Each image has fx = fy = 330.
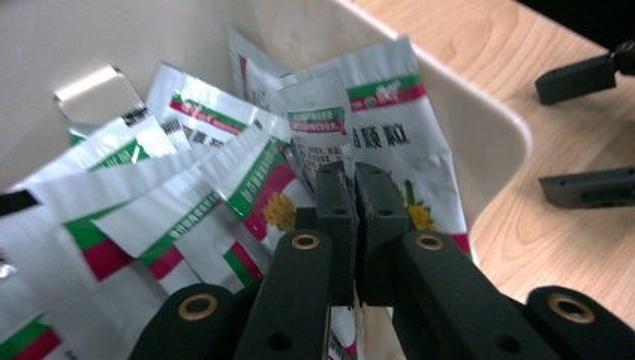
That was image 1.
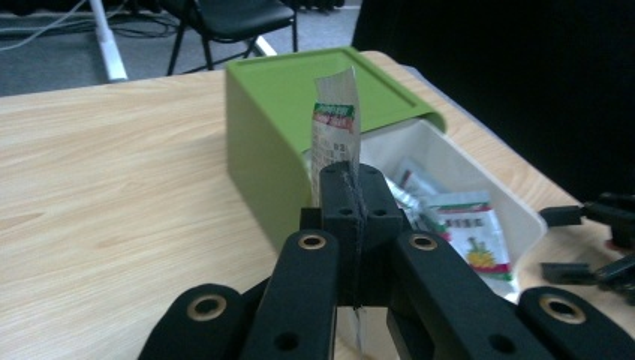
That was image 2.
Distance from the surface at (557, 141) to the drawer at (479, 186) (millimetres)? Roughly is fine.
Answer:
1131 millimetres
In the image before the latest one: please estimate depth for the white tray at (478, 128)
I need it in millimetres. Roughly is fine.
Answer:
81 millimetres
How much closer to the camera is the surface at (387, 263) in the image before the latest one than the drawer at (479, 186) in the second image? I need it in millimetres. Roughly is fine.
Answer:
178 millimetres
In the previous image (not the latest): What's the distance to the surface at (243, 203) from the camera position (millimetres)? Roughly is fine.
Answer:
88 millimetres
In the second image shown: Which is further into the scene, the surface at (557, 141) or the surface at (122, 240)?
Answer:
The surface at (557, 141)
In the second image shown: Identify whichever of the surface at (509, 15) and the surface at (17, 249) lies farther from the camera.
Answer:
The surface at (509, 15)
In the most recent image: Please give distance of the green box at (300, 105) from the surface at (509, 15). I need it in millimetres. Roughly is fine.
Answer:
1287 millimetres
